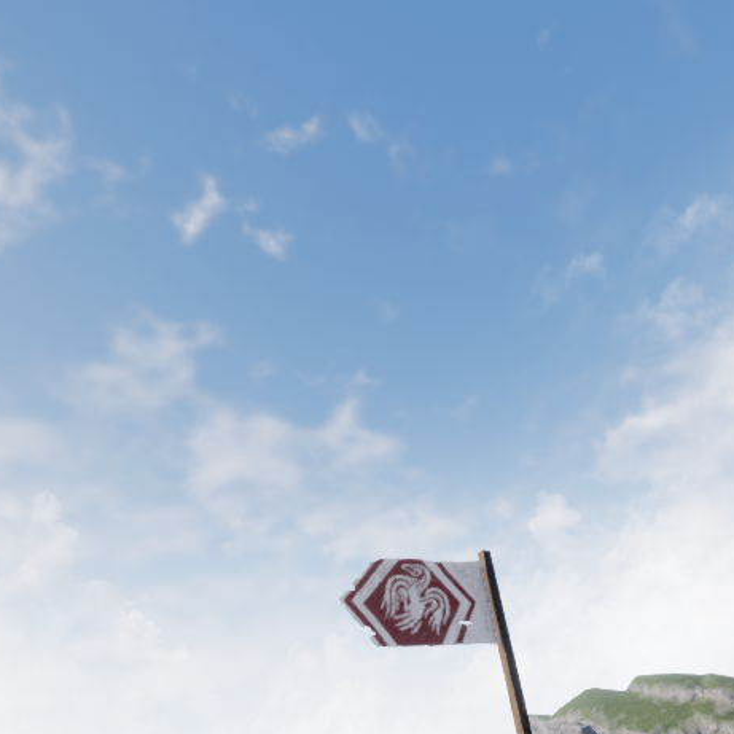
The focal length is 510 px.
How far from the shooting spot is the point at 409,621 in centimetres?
813

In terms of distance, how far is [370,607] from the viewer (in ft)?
26.5

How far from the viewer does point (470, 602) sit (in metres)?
8.72

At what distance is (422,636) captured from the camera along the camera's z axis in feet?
26.4

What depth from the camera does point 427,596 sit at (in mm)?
8532

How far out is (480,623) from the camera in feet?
28.0

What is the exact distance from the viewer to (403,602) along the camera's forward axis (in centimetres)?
831

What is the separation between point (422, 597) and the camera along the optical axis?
8.48 meters

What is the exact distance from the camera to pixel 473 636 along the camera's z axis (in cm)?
833
